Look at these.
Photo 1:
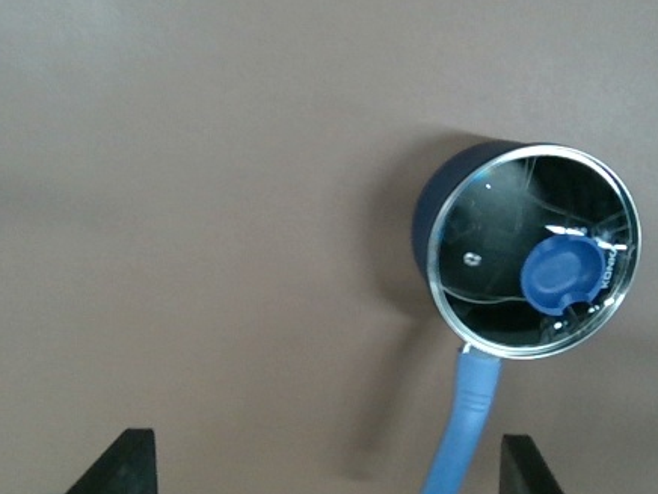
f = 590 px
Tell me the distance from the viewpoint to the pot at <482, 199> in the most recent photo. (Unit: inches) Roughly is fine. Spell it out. Eighteen inches.
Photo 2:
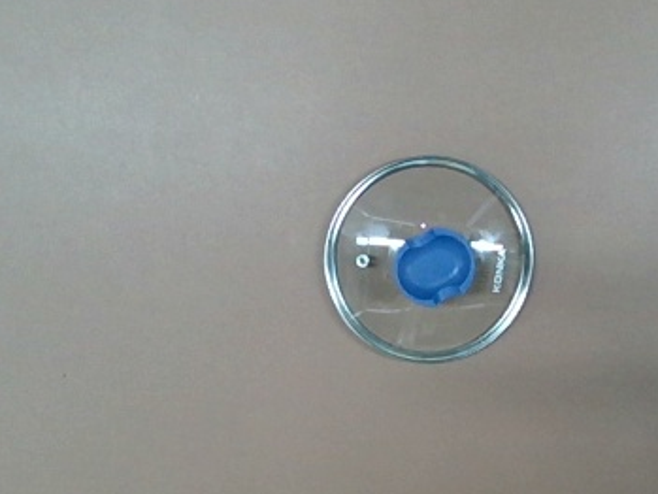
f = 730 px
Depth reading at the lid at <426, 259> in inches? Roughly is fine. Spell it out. Twenty-two inches.
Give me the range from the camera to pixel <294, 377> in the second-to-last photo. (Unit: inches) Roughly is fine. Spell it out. Twenty-one inches.
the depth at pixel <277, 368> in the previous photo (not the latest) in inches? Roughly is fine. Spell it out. Twenty-one inches.
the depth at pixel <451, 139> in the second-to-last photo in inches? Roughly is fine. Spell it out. Twenty inches.
